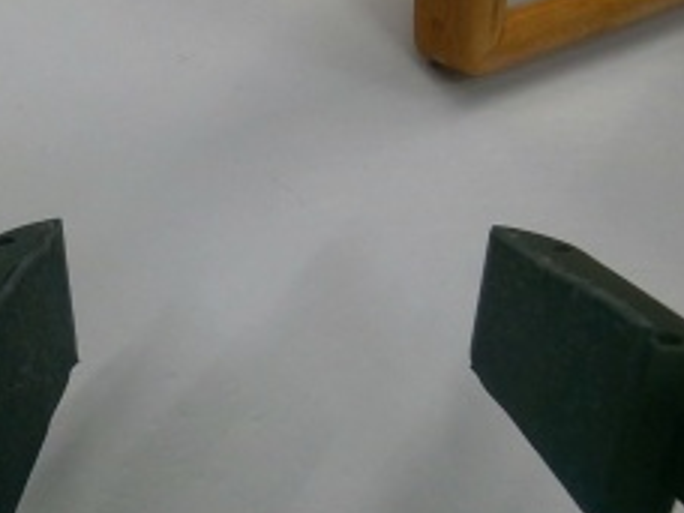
Find the distance between point column 517, row 7 and the white tabletop seen at column 49, row 91. No need to be exact.
About 117 mm
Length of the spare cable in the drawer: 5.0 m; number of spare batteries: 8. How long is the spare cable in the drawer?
5.0 m
Now determine: point column 433, row 19 or point column 319, row 445, which is farther from the camera?
Point column 433, row 19
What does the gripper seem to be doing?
Hovering open, holding nothing
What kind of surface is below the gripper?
It is a plain, smooth white or light grey surface.
If I'm looking through this camera, how far away is the white tabletop seen at column 49, row 91? No need to be exact.
About 153 mm
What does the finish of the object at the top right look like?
It has a smooth, orange-brown wood finish.
